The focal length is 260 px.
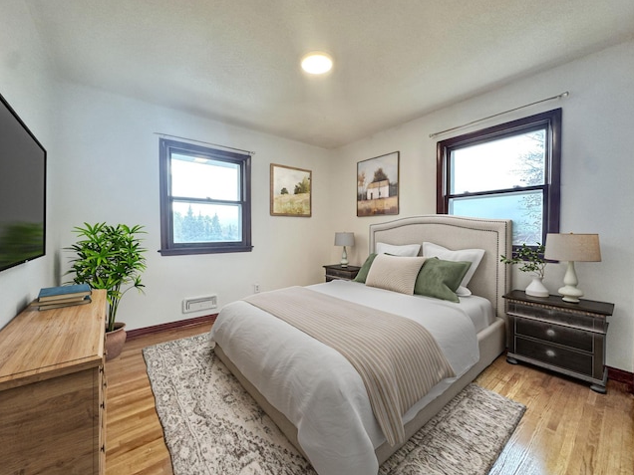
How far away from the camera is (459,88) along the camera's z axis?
2648 millimetres

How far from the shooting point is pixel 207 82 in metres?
2.53

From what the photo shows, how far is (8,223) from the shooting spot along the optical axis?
1229 millimetres

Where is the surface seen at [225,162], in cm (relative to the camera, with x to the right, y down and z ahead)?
(-125, -102, 360)

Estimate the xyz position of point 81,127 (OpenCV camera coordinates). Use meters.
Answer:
(-2.36, -1.10, 2.63)

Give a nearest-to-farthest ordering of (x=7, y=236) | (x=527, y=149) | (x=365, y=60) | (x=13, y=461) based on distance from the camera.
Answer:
(x=13, y=461) < (x=7, y=236) < (x=365, y=60) < (x=527, y=149)

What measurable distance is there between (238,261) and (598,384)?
12.1ft

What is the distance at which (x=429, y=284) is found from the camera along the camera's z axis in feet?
8.03

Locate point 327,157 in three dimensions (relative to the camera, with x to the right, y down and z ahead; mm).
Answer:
(187, -1406, 4626)

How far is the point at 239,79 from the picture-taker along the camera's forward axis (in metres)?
2.48

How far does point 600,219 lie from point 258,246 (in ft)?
11.9

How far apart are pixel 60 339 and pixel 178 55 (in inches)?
85.1

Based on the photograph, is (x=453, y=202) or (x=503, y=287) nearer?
(x=503, y=287)

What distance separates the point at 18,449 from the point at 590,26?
375 centimetres

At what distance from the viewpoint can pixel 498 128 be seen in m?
2.69

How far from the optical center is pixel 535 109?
8.02 ft

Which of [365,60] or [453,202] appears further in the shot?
[453,202]

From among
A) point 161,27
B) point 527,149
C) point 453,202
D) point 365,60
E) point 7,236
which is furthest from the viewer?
point 453,202

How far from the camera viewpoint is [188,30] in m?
1.87

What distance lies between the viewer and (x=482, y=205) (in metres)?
2.90

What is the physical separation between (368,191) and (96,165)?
334cm

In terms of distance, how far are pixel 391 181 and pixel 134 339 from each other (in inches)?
145

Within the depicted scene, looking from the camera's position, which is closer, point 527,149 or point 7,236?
point 7,236
